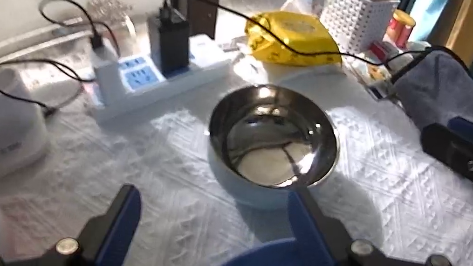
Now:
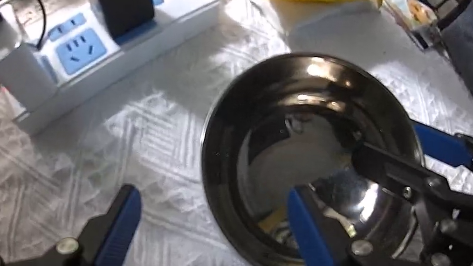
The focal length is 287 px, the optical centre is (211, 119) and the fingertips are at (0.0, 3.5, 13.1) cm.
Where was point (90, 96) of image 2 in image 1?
[145, 105]
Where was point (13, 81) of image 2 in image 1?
[104, 82]
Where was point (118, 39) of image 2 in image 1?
[166, 74]
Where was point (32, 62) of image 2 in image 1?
[118, 74]
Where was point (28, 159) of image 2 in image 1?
[96, 135]
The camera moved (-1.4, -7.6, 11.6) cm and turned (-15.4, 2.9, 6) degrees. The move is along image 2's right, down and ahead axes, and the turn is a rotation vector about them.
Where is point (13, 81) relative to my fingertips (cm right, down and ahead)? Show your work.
In image 1: (104, 82)
Lens distortion: large, but it mostly cancels out here
Without the rotation = (104, 82) rotated by (15.4, -2.9, -6) degrees = (71, 11)
Shift in y = 11 - 81 = -70 px
Pixels from centre = 11 - 119 = -108 px
Depth = (focal length * move down - pixels from centre * move ahead) / shift = (287 * (-7.6) - (-108) * 11.6) / (-70) = (-2181.2 - (-1252.8)) / (-70) = -928.4 / (-70) = 13.3 cm
Right of the camera ≈ -11.2 cm
Down from the camera ≈ -2.1 cm
From the fingertips = (right, down, depth) - fingertips = (-11.2, -2.1, 13.3) - (0.0, 3.5, 13.1) = (-11.2, -5.6, 0.2) cm
Between the fingers? no
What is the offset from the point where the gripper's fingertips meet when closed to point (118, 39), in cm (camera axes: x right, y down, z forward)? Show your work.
In image 1: (166, 74)
Lens distortion: too large to triangulate
Estimated depth ≈ 19.3 cm
Right of the camera ≈ -6.7 cm
Down from the camera ≈ -5.8 cm
From the fingertips = (right, down, depth) - fingertips = (-6.7, -5.8, 19.3) - (0.0, 3.5, 13.1) = (-6.7, -9.3, 6.2) cm
Between the fingers? no
